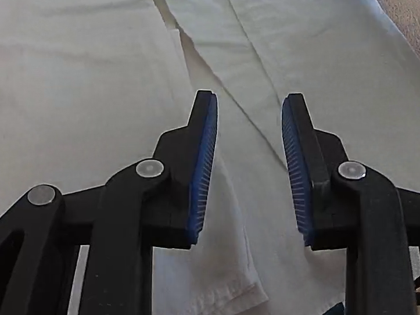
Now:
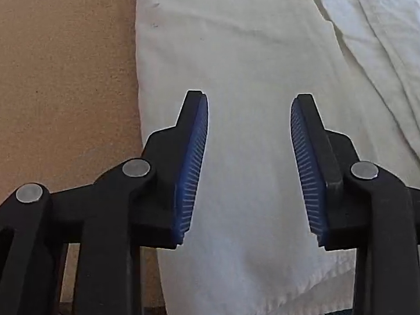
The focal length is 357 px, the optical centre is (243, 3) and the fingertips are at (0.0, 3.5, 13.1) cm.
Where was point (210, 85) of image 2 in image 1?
[30, 122]
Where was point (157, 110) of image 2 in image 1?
out of view
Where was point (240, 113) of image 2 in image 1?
[58, 148]
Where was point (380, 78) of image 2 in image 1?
[244, 89]
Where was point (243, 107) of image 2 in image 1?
[61, 142]
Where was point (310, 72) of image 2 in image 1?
[141, 94]
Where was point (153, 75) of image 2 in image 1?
out of view
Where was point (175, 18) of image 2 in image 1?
[3, 51]
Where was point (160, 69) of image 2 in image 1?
out of view
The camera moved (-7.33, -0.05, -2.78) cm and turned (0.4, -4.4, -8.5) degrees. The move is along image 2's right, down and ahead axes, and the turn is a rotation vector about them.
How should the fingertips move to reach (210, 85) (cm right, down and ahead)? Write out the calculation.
In image 1: (30, 122)
Lens distortion: too large to triangulate
Depth ≈ 16.3 cm
Right of the camera = (x - centre x) × depth / focal length = (210 - 243) × 16.3 / 357 = -1.5 cm
Down from the camera = (y - centre y) × depth / focal length = (85 - 3) × 16.3 / 357 = 3.7 cm
Offset = (right, down, depth) - fingertips = (-1.5, 3.7, 16.3) - (0.0, 3.5, 13.1) = (-1.5, 0.2, 3.2) cm
If I closed now, would that point be between the fingertips? no
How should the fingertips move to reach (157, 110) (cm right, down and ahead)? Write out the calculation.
In image 1: out of view, so can't triangulate
Depth ≈ 15.3 cm
Right of the camera ≈ -3.9 cm
Down from the camera ≈ 4.8 cm
Offset = (right, down, depth) - fingertips = (-3.9, 4.8, 15.3) - (0.0, 3.5, 13.1) = (-3.9, 1.3, 2.2) cm
If I closed now, would that point be between the fingertips? no
